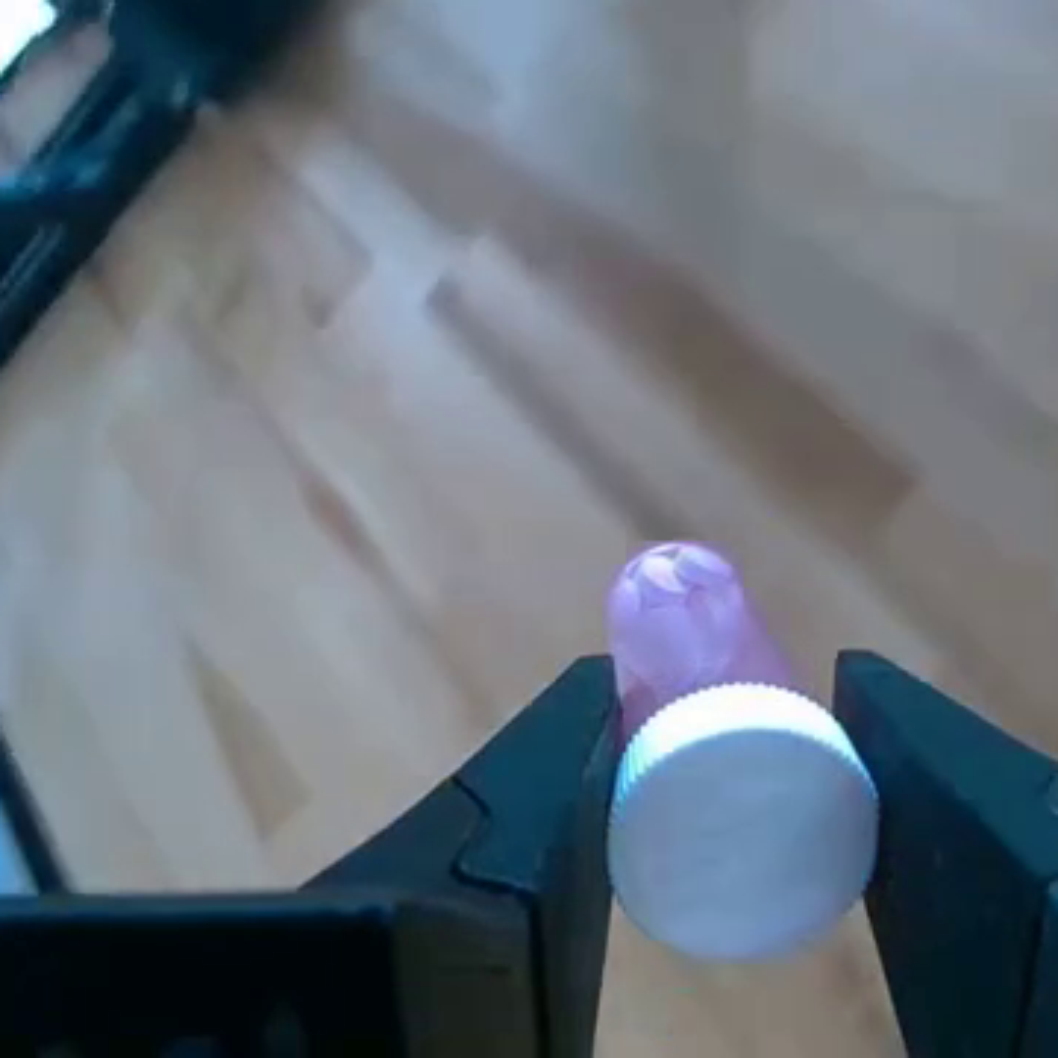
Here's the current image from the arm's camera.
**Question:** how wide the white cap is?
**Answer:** Around 2.5 centimetres.

